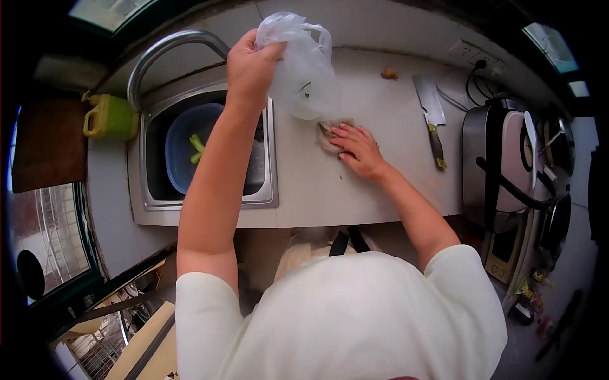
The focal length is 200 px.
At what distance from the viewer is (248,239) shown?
4.872 ft

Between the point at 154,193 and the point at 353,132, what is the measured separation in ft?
2.207

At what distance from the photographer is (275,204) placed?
0.487 meters

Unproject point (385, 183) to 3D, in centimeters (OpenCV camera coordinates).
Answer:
(16.7, -2.4, 39.2)

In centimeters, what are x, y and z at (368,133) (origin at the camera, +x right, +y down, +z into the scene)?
(14.6, -14.5, 43.1)

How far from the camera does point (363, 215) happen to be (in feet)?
1.523

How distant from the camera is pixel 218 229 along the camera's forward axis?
0.230 meters

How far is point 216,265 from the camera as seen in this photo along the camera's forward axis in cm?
22.5

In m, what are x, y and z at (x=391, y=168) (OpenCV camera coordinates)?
(0.184, -0.056, 0.394)

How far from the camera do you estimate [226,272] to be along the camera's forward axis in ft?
0.775

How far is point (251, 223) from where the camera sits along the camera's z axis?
50.6 centimetres

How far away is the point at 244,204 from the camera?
51.0 centimetres

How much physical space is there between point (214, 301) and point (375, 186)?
0.420m

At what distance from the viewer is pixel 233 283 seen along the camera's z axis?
24.0 cm
